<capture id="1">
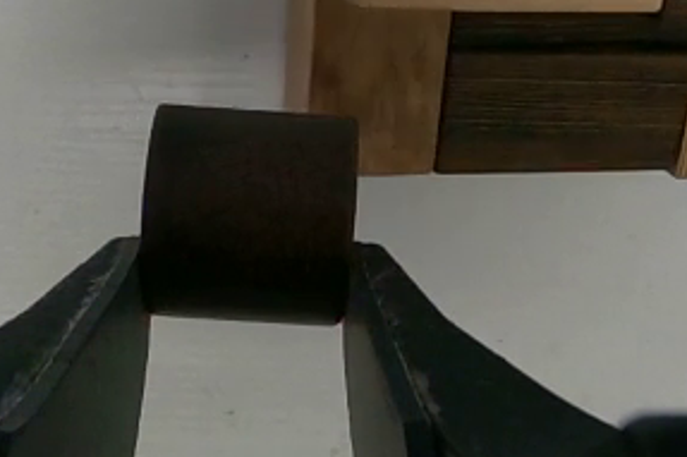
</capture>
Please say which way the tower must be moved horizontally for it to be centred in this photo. Left.
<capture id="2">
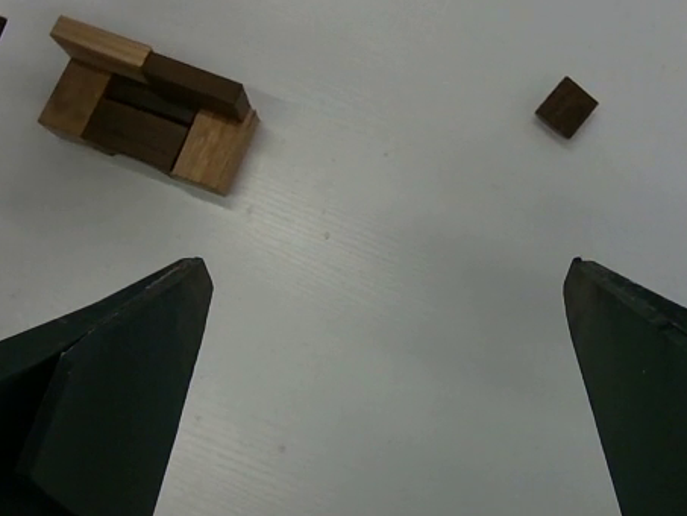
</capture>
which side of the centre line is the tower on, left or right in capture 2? Left.
